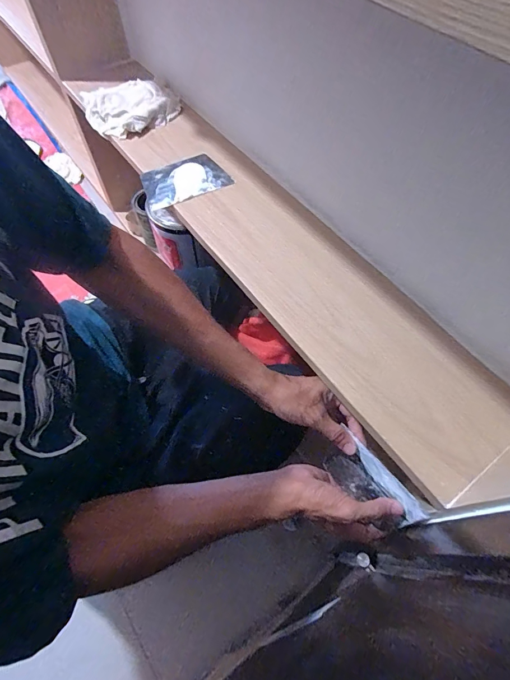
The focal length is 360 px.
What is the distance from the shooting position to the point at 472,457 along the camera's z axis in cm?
37.1

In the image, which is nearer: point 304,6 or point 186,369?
point 304,6

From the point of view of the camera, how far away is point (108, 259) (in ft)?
1.23

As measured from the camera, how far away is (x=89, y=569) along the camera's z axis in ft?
1.09

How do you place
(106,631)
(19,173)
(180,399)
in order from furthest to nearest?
(106,631) → (180,399) → (19,173)

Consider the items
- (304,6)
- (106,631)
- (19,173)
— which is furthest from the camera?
(106,631)

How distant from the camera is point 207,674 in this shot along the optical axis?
1.859 ft

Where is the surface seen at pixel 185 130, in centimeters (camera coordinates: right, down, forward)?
(-12.5, -37.4, 64.5)

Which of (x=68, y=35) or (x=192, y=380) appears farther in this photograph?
(x=68, y=35)

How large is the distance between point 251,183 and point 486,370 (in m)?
0.43

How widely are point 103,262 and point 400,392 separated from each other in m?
0.35

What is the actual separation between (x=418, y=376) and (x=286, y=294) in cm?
18.9

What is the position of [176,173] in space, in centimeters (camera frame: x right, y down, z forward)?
(-12.7, -27.0, 58.5)

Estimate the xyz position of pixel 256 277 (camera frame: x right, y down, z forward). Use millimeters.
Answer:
(2, -85, 489)

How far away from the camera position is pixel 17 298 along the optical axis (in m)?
0.32

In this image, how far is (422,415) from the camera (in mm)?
395

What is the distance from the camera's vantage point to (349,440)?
17.07 inches

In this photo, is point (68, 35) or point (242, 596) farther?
point (68, 35)

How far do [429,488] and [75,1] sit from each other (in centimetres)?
99.1

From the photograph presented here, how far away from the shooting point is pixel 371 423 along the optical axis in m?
0.39

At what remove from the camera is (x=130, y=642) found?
63.5 cm

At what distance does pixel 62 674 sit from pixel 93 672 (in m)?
0.06

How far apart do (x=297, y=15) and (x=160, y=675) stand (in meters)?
0.93
